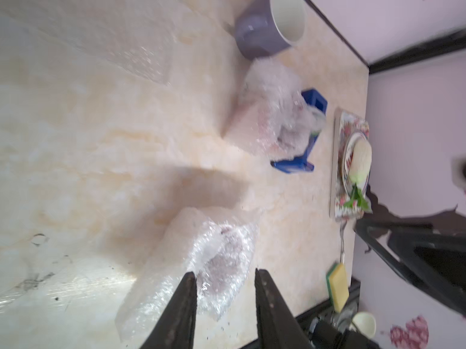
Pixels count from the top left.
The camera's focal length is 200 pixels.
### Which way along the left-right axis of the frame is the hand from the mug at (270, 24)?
left

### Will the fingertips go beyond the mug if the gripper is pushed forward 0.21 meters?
No

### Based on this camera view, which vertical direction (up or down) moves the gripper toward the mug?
up

